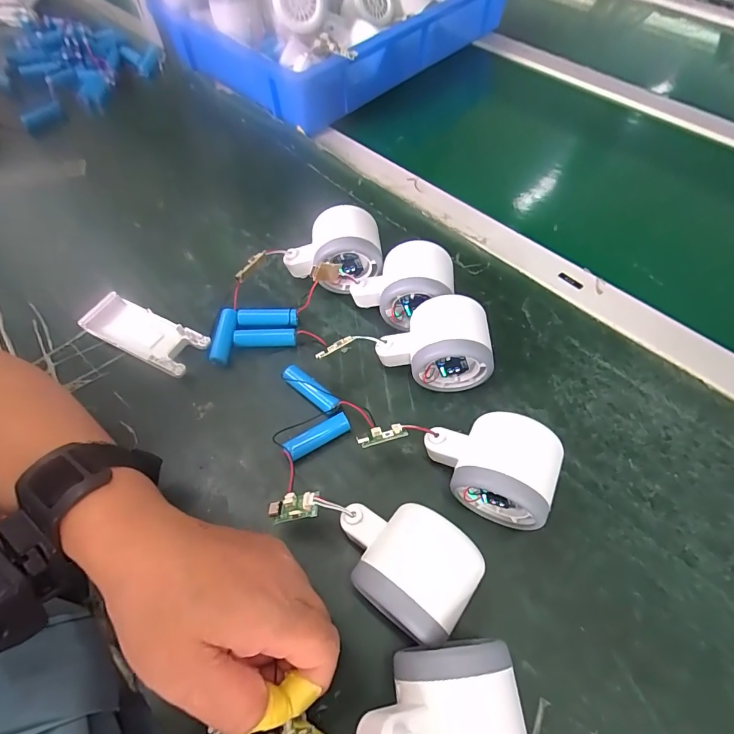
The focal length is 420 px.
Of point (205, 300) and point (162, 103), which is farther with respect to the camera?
point (162, 103)

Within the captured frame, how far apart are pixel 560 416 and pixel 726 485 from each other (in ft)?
0.38

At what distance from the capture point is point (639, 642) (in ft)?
0.81

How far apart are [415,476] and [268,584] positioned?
5.14 inches

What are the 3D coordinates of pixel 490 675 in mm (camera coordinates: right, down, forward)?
(57, 142, 195)

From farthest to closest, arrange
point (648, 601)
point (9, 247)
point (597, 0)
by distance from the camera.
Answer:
point (597, 0) > point (9, 247) > point (648, 601)

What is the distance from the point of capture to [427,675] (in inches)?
7.78

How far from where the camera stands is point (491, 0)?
1.859 ft

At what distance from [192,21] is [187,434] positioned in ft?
1.52

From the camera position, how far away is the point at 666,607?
0.26m

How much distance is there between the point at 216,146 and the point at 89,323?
28.2 cm

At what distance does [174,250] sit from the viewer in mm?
412

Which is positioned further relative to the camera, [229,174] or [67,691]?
[229,174]

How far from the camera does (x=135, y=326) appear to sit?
361mm

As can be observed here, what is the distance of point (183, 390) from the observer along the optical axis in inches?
13.16

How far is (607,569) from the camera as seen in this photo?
266 mm

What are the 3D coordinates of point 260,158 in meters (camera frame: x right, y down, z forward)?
(-0.120, -0.239, 0.483)

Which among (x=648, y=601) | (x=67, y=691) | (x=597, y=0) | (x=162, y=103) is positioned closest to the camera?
(x=67, y=691)

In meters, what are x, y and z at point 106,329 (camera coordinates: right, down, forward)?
(-0.218, -0.032, 0.361)

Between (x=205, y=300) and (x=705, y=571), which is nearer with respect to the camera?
(x=705, y=571)

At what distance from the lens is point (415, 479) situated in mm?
298

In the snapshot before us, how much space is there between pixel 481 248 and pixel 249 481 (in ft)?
0.97

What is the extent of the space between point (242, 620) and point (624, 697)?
0.704 ft
